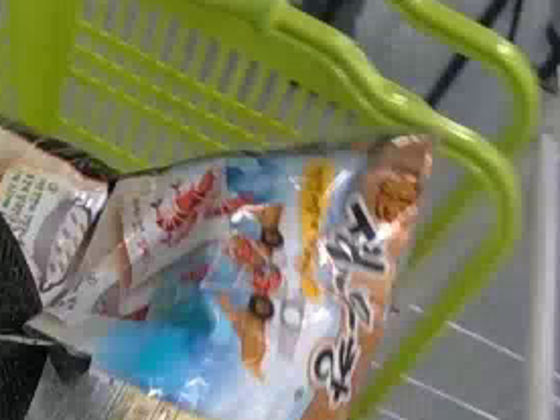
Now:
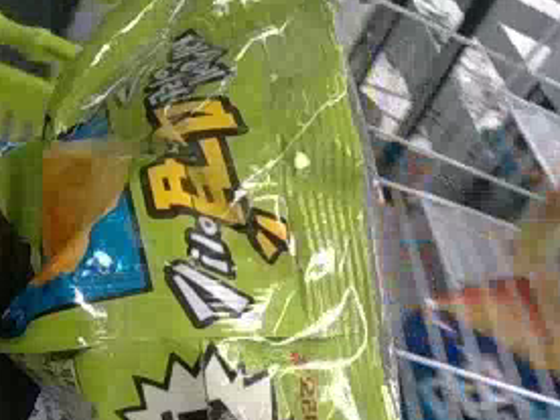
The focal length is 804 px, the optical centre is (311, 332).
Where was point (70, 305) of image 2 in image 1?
moved
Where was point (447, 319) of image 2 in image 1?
out of view
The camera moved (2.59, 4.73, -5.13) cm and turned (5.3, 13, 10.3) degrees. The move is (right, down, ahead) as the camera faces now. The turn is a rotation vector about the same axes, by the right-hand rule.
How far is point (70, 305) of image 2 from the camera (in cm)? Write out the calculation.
In image 1: it moved, so can't triangulate
Depth by eye ≈ 14.1 cm
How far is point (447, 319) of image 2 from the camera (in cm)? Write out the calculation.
In image 1: out of view, so can't triangulate
Depth by eye ≈ 52.2 cm
